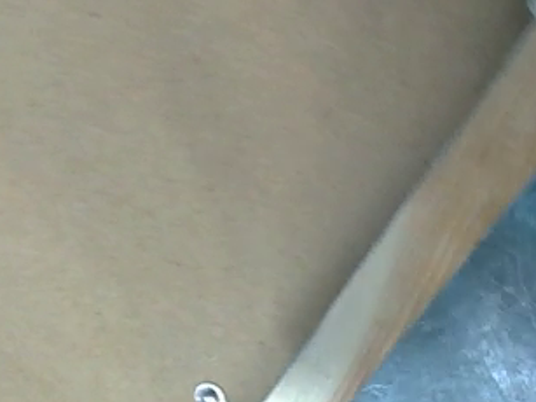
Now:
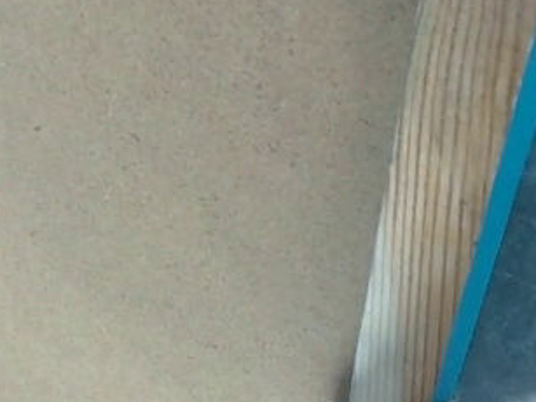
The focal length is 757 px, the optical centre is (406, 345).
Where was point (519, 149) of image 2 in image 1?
[534, 198]
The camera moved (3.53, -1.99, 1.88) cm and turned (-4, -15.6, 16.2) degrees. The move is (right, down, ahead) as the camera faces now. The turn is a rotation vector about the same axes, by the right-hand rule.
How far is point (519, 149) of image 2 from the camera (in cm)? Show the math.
Same point in image 1: (534, 198)
Lens distortion: small
Corrected for the turn = (534, 198) rotated by (4, 15.6, -16.2) degrees = (703, 64)
Parallax in x = 703 - 519 = 184 px
Pixels from centre = 703 - 406 = 297 px
Depth = (focal length * move right - pixels from centre * move ahead) / parallax = (757 * 3.53 - 297 * 1.88) / 184 = (2672.21 - 558.36) / 184 = 2113.85 / 184 = 11.5 cm
